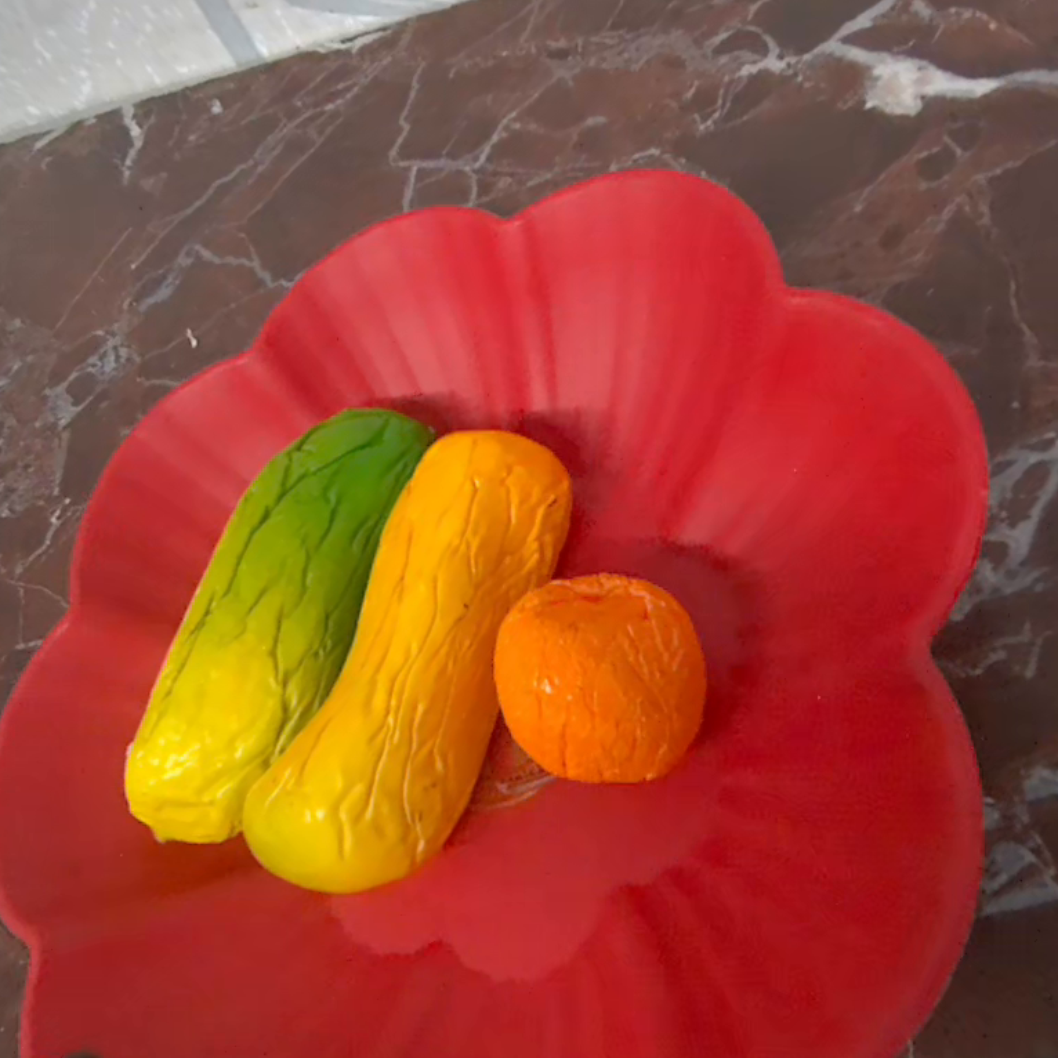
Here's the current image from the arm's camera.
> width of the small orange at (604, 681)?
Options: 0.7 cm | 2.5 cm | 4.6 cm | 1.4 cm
4.6 cm
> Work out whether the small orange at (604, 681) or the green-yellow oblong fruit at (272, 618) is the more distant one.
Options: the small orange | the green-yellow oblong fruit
the green-yellow oblong fruit
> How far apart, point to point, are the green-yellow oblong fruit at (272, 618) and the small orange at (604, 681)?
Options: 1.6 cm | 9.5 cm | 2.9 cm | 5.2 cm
9.5 cm
